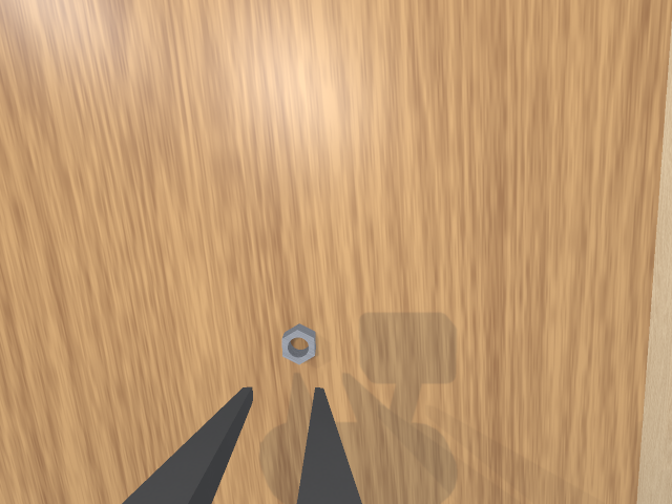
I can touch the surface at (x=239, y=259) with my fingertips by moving 3.7 centimetres to the left, 4.6 centimetres up and 6.4 centimetres forward.
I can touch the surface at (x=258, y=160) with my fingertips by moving 2.3 centimetres to the left, 10.4 centimetres up and 6.3 centimetres forward.
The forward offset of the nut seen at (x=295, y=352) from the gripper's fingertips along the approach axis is 5.9 centimetres.
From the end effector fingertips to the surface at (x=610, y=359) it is 20.6 centimetres.
